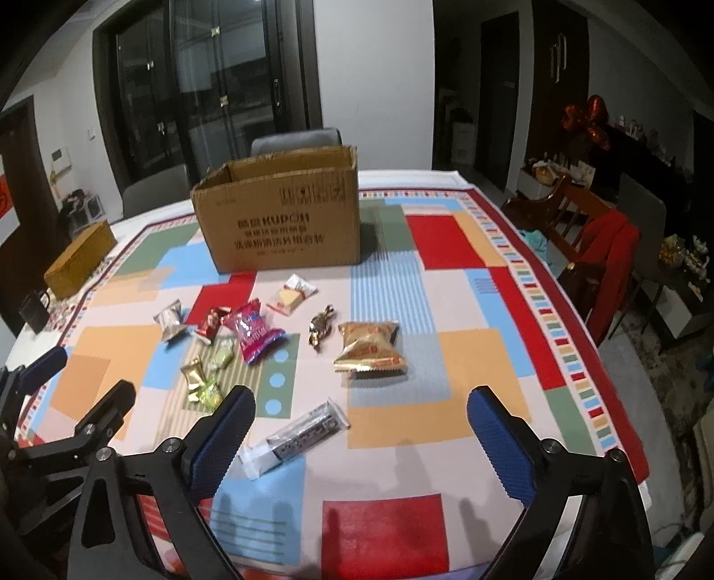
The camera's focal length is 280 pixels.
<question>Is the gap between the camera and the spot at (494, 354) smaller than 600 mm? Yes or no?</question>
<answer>yes</answer>
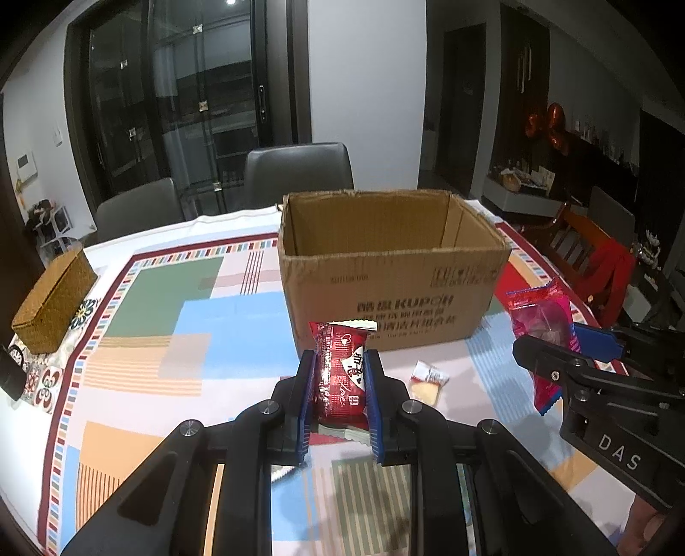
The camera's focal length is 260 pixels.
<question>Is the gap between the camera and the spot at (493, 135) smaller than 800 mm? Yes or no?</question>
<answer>no</answer>
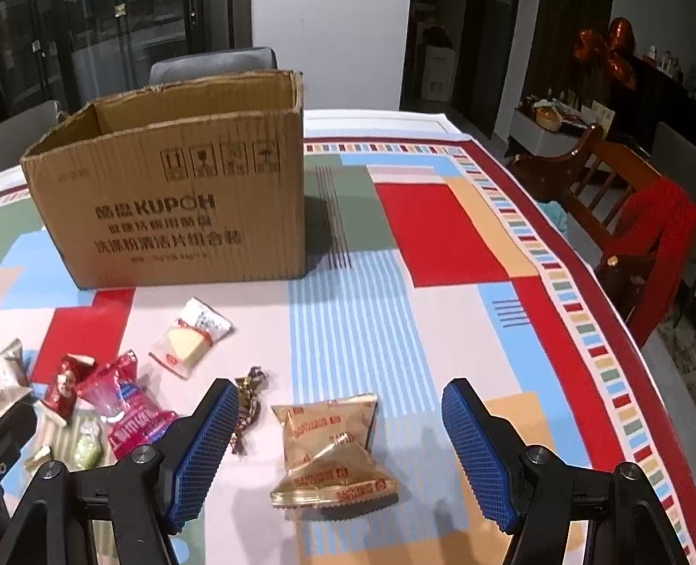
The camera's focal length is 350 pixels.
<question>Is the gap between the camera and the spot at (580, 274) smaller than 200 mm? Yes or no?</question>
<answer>no</answer>
